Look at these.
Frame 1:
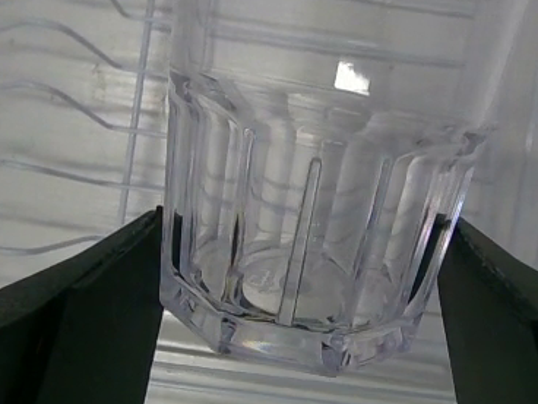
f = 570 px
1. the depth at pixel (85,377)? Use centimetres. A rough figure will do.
10 centimeters
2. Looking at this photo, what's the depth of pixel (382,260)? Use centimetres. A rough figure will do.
12 centimeters
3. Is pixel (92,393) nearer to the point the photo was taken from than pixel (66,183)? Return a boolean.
true
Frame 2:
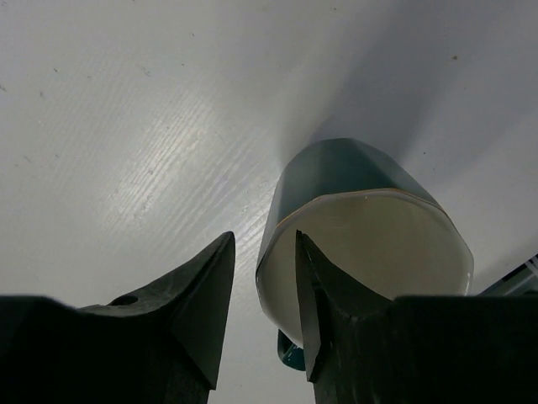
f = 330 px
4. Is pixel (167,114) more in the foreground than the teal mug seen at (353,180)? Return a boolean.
false
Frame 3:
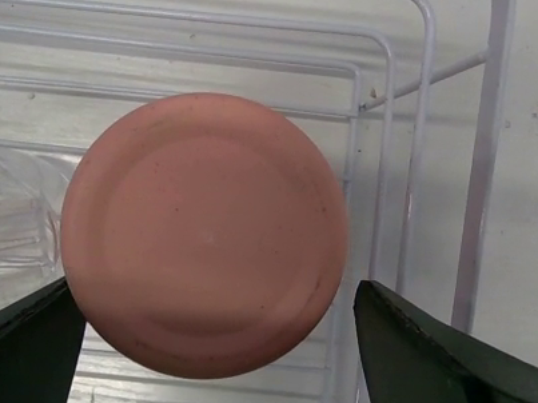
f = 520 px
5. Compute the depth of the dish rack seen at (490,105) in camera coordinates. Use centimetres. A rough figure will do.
15 centimeters
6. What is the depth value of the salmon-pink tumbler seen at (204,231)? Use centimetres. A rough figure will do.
10 centimeters
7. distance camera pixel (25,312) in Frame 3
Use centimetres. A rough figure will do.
11 centimeters
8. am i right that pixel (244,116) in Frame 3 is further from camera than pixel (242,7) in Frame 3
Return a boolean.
false
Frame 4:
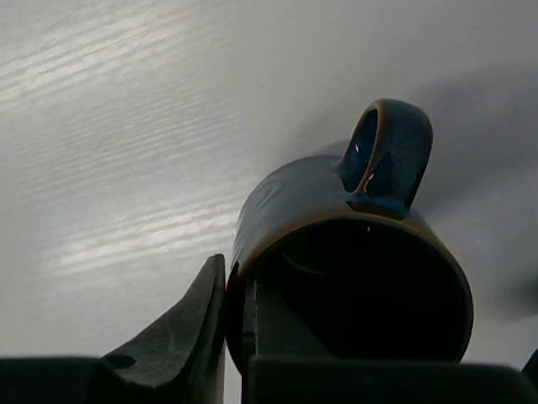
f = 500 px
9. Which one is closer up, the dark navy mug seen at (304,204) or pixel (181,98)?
the dark navy mug seen at (304,204)
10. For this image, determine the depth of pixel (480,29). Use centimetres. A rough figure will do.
18 centimeters
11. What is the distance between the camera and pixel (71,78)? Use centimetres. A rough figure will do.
20 centimeters
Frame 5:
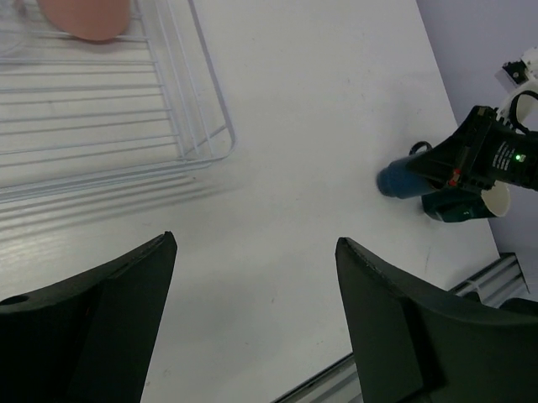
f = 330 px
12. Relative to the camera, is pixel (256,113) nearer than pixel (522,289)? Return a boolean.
true
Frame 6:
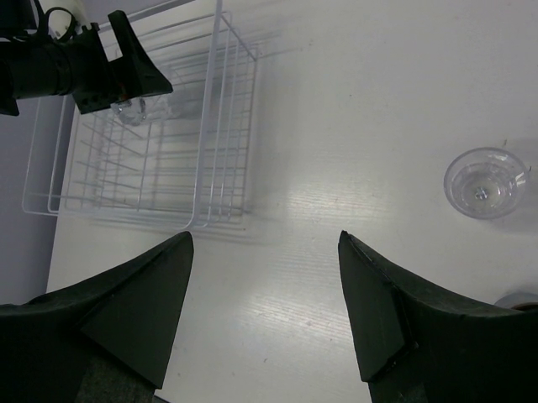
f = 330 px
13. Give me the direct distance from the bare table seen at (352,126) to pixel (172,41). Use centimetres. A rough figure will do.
40 centimeters
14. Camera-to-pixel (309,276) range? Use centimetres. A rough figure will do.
43 centimeters
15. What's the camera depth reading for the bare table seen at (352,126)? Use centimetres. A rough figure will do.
42 centimeters
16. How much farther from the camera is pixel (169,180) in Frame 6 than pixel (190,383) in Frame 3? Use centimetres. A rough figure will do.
31 centimeters
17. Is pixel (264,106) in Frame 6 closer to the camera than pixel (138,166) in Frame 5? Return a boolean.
false
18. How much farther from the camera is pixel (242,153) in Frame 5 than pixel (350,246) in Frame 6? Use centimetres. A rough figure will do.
31 centimeters
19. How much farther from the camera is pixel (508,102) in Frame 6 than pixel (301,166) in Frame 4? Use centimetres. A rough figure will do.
15 centimeters
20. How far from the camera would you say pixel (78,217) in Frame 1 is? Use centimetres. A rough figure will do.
34 centimeters
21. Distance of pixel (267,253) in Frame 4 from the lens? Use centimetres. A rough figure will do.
12 centimeters
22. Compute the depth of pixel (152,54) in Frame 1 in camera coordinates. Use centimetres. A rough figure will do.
32 centimeters
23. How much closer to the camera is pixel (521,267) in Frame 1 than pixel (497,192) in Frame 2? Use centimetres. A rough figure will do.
13 centimeters
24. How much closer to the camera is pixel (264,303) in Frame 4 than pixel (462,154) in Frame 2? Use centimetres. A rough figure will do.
11 centimeters
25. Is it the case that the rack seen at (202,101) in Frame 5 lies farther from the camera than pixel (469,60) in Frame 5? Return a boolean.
false
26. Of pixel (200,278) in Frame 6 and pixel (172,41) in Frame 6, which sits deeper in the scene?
pixel (172,41) in Frame 6
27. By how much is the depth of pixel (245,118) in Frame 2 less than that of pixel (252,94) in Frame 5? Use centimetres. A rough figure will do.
24 centimeters
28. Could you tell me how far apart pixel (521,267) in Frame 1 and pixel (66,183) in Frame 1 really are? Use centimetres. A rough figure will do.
28 centimeters
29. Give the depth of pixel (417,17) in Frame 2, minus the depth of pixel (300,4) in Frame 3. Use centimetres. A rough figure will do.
-7 centimeters
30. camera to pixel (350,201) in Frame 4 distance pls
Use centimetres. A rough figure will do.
13 centimeters
